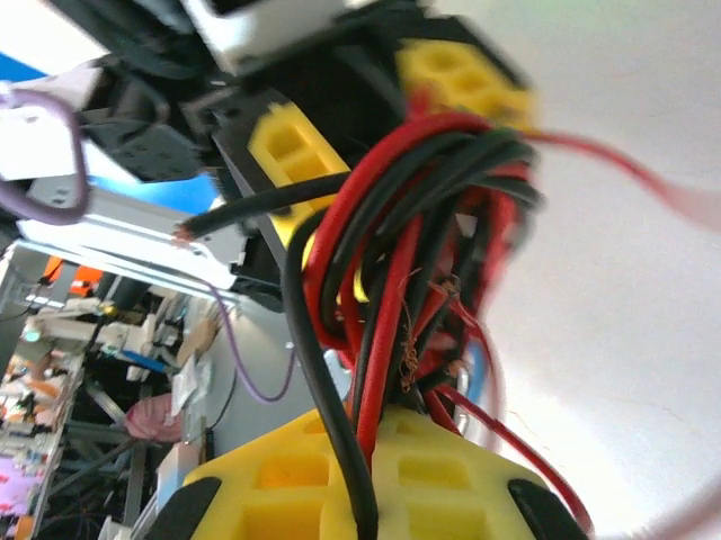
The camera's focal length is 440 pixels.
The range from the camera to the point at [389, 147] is 7.9 centimeters.
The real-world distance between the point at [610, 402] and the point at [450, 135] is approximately 25.0 centimeters.
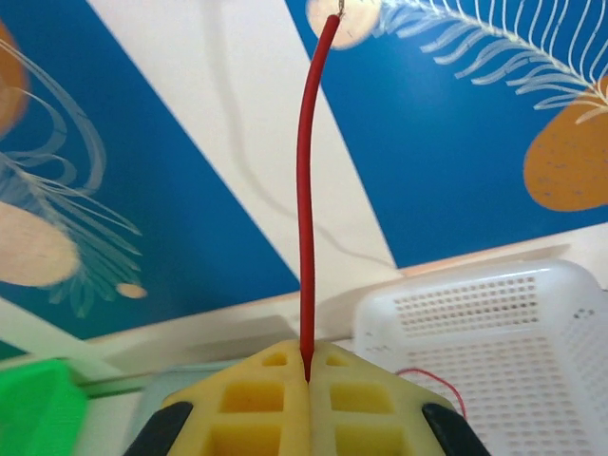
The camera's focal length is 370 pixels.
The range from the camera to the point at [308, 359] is 8.1 centimeters.
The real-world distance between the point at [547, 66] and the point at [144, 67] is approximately 30.4 centimeters.
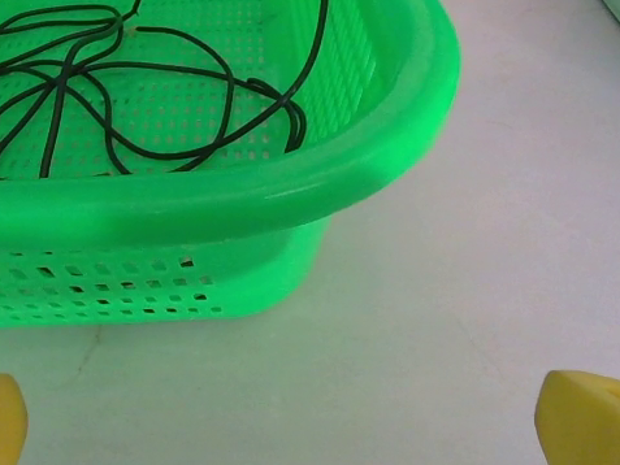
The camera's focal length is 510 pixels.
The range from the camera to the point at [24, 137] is 23.9 centimeters.
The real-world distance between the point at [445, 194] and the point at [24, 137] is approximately 20.2 centimeters.
